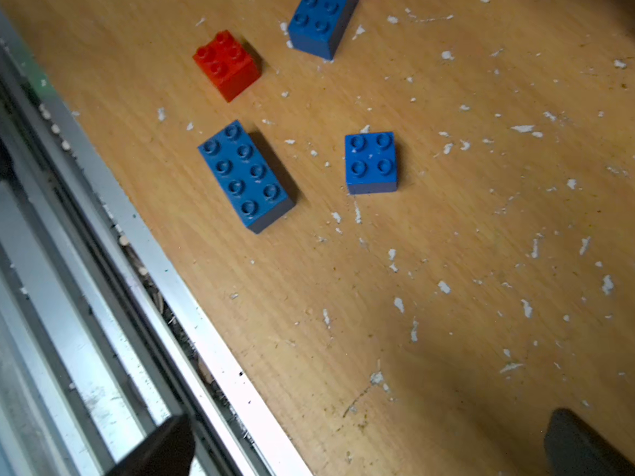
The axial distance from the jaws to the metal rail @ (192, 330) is 0.120 meters.
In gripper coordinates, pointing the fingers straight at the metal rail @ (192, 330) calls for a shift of 0.110 meters to the left and 0.076 meters down.
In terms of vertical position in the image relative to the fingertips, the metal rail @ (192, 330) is further up.
